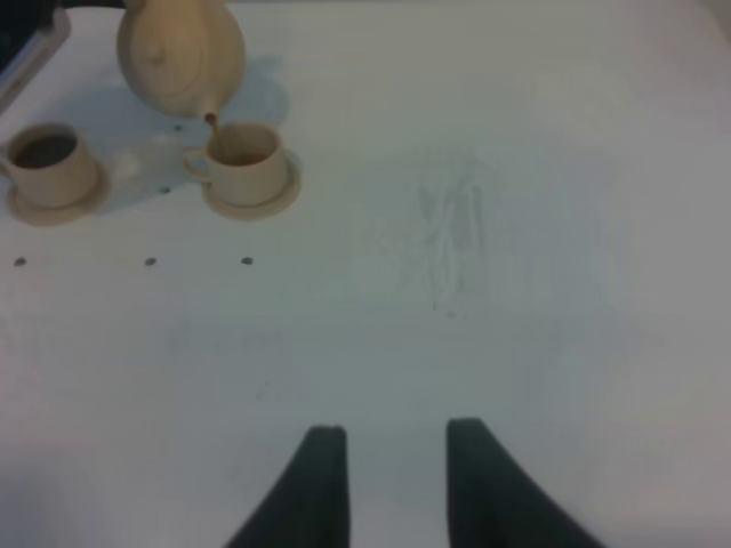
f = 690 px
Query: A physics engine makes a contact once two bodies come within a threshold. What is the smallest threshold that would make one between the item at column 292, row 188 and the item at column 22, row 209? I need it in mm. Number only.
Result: 72
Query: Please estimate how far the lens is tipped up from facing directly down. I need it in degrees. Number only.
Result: 41
